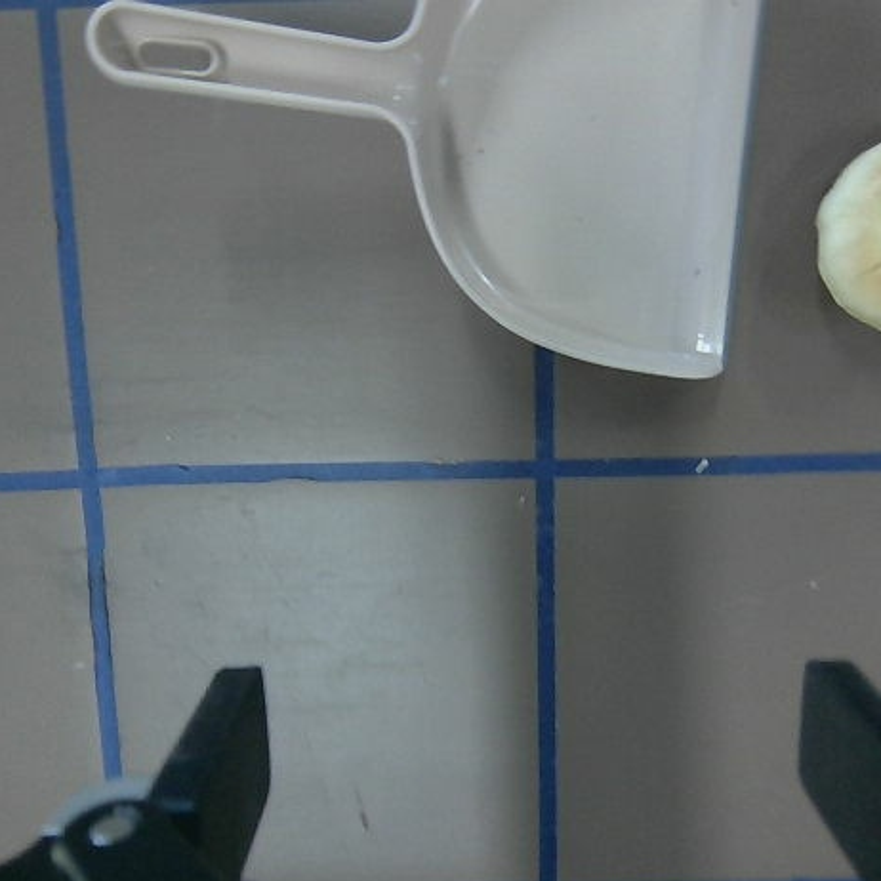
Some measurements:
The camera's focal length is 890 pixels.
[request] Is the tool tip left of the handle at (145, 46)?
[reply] no
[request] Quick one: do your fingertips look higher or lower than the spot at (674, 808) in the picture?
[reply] higher
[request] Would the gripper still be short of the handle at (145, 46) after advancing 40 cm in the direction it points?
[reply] no
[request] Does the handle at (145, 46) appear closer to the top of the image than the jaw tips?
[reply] yes
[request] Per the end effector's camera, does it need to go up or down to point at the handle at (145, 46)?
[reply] up
